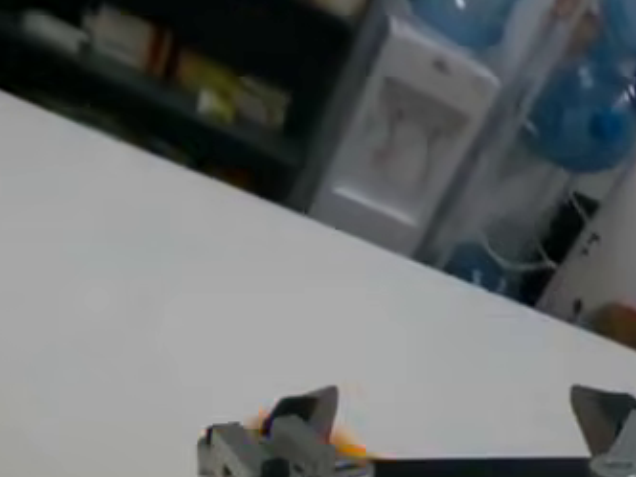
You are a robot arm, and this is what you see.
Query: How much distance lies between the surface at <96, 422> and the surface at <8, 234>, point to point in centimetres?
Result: Roughly 15.7 cm in a straight line.
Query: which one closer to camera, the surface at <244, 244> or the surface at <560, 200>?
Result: Going with the surface at <244, 244>.
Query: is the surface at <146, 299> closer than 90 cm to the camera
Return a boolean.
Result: True
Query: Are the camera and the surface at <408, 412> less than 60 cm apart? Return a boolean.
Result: True
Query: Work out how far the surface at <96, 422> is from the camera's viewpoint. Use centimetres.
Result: It's 32.4 cm away.
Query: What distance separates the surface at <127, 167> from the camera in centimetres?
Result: About 55.3 cm.
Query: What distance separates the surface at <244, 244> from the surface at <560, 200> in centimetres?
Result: It's about 162.5 cm.
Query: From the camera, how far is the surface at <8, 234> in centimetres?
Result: Around 42.3 cm.
